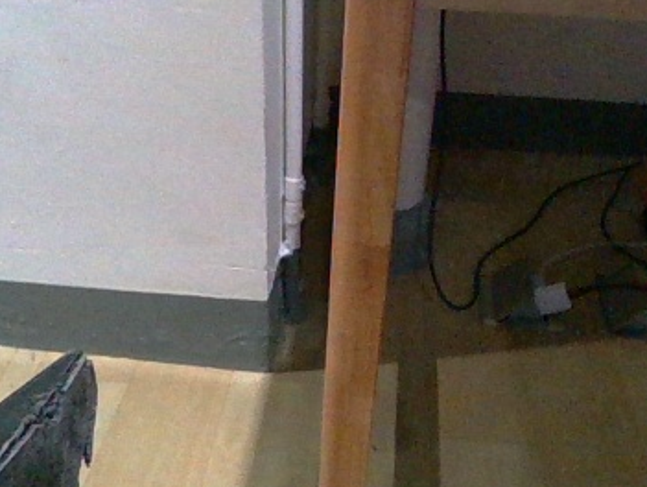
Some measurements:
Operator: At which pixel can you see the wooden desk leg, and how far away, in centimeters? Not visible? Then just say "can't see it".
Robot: <367, 181>, 46 cm
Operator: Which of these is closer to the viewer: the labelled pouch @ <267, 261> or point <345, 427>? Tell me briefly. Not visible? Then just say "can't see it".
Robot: can't see it
